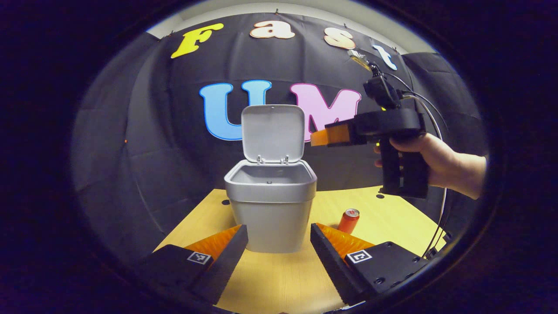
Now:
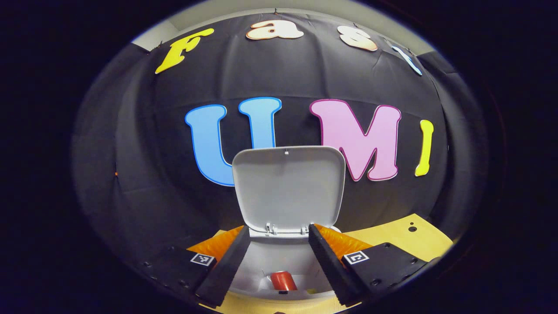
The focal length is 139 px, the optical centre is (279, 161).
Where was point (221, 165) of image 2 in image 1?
[227, 125]
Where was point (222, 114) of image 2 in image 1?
[229, 89]
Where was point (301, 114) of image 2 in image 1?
[284, 92]
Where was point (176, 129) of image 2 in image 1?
[190, 100]
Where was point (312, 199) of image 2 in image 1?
[286, 136]
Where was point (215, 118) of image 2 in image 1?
[223, 92]
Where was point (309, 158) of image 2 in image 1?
[284, 112]
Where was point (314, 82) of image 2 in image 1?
[296, 71]
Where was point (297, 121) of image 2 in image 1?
[281, 96]
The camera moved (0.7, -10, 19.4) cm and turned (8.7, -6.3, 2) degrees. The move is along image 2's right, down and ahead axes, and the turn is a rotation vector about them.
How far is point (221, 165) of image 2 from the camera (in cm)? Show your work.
Same point in image 1: (227, 125)
Lens distortion: too large to triangulate
Depth by eye ~ 42.5 cm
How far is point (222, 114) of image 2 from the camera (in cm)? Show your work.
Same point in image 1: (229, 89)
Lens distortion: too large to triangulate
Depth by eye ~ 38.5 cm
